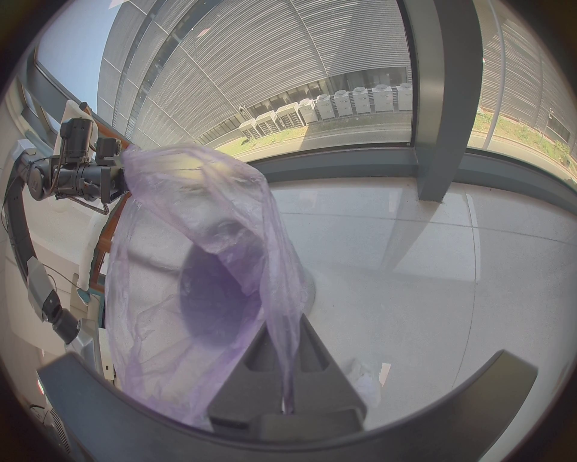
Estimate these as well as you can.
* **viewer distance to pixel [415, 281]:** 28.3 centimetres
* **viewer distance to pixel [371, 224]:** 38.6 centimetres
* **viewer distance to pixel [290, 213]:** 52.5 centimetres
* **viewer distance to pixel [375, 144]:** 41.4 centimetres
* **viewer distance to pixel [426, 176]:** 28.2 centimetres
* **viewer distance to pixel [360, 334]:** 29.7 centimetres
